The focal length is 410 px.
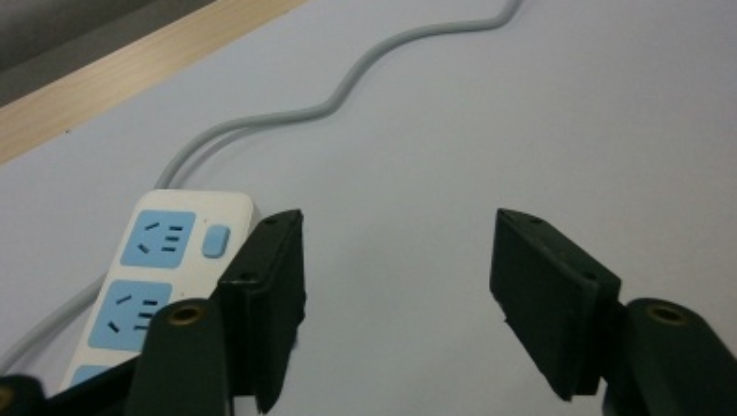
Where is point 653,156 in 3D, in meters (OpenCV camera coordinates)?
(0.188, -0.034, 0.268)

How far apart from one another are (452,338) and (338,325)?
6.1 centimetres

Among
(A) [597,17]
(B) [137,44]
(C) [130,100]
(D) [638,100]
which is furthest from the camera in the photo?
(B) [137,44]

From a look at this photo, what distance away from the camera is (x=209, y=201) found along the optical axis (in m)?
0.231

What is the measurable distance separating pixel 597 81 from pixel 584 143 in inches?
2.53

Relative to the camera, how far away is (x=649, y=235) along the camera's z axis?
0.240m

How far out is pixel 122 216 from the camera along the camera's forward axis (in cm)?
26.5

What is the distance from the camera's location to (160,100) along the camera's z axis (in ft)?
1.043

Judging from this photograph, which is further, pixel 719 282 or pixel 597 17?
pixel 597 17

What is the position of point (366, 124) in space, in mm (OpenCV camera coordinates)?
(-1, -60, 293)

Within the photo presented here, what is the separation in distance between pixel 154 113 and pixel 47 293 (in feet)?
0.477

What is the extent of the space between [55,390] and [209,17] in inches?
13.51

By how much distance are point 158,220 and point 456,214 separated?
0.174m

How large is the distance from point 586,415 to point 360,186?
0.568ft

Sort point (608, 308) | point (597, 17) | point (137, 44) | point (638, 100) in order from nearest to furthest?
point (608, 308) < point (638, 100) < point (597, 17) < point (137, 44)

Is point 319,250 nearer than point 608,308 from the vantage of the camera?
No

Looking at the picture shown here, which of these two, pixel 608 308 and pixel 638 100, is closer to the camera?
pixel 608 308

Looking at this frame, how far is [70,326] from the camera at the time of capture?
22.9cm

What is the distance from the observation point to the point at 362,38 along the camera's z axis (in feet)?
1.128

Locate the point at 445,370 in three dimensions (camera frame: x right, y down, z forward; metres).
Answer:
(0.039, 0.082, 0.206)

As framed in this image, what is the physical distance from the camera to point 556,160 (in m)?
0.270

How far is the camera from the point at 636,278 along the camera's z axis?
227mm

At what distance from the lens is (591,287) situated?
69mm
